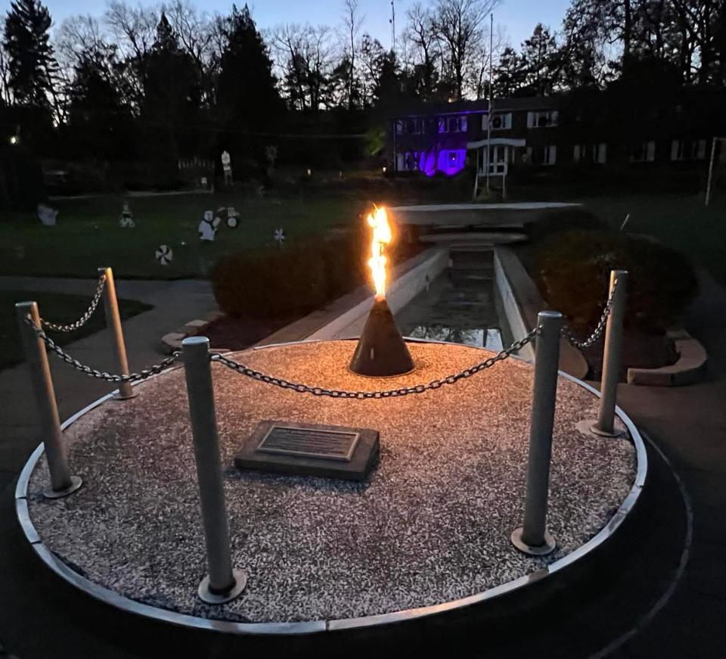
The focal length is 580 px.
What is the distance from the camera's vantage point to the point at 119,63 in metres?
52.1

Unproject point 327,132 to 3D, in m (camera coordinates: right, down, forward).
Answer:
(-3.16, -17.39, 50.69)

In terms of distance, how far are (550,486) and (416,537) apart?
3.18 feet

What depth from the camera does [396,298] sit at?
10383 mm

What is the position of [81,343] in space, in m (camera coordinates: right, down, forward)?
(-3.59, 0.18, 7.34)

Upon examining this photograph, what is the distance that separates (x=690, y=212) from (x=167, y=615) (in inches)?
1076

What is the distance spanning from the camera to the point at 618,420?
428cm

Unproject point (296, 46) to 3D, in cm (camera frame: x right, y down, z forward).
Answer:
(-679, -2900, 5900)

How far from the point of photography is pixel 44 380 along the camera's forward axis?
3252 mm

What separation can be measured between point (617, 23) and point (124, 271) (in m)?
46.9

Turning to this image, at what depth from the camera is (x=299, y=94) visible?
5831 centimetres

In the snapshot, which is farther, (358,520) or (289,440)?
(289,440)

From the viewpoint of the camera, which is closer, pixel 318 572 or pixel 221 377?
pixel 318 572

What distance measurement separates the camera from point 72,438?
4.20m

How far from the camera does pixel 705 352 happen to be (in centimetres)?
604

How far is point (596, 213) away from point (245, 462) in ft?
72.5

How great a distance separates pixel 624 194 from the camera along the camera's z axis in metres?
35.7

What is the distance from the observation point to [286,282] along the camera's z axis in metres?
8.10

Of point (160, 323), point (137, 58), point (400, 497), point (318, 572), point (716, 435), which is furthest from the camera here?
point (137, 58)

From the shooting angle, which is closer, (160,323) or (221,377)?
(221,377)

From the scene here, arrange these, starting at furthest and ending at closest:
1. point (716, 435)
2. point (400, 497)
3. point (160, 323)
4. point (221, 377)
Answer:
1. point (160, 323)
2. point (221, 377)
3. point (716, 435)
4. point (400, 497)

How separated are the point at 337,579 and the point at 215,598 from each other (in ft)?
1.83

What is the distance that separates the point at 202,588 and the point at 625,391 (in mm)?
4077
